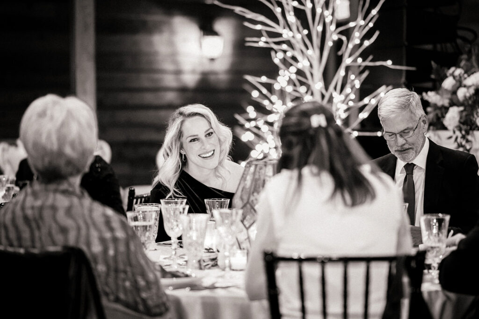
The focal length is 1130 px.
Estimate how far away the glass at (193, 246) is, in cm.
335.0
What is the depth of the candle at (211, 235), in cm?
392.0
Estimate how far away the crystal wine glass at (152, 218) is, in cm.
356.0
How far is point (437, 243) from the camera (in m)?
3.178
